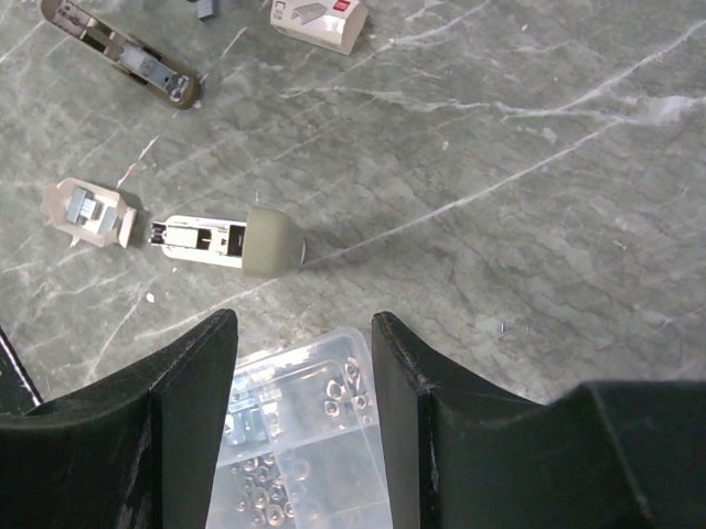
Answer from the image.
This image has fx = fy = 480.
What's the distance between the spot at pixel (570, 284) and the spot at pixel (73, 141)? In inches, please. Format: JSON
Answer:
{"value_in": 14.6}
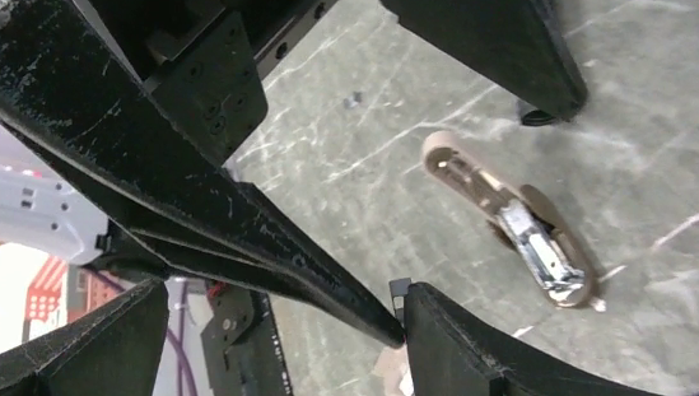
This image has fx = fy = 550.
What's the distance between the spot at pixel (632, 360) and the spot at pixel (220, 12)? In inches, please. Format: JSON
Answer:
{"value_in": 9.4}
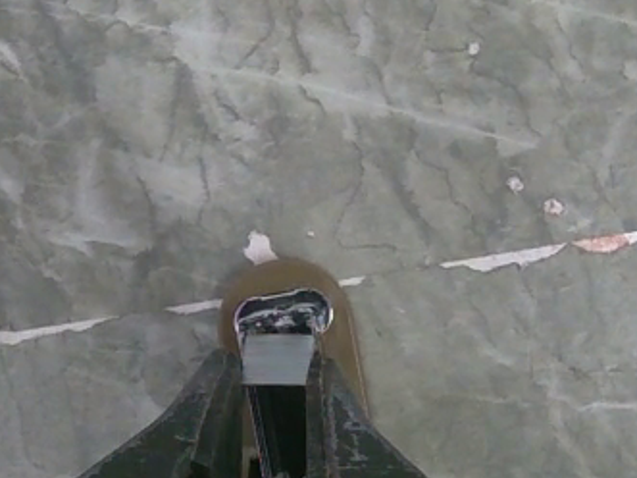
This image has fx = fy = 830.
What's the distance between the spot at pixel (480, 81) and the spot at pixel (95, 178)? In inches, please. Format: JSON
Answer:
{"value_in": 3.3}
